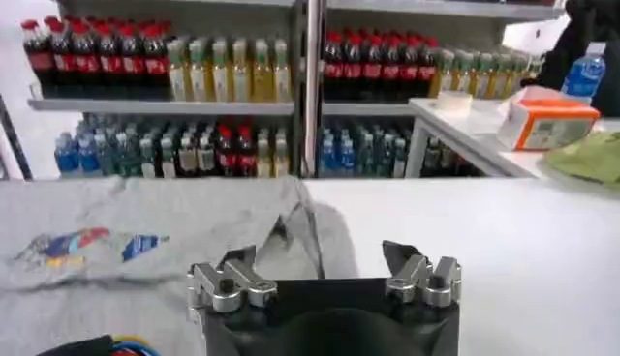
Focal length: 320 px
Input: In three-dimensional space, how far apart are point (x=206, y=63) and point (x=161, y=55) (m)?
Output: I'd say 0.148 m.
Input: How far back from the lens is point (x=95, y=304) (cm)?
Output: Around 26.5 cm.
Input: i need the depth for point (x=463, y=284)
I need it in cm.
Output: I'd estimate 30.7 cm.
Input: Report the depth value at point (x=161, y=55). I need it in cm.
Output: The depth is 107.5 cm.
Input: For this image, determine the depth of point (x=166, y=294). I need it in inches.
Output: Somewhere near 10.9 in.
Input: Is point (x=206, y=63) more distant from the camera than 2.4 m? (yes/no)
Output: no
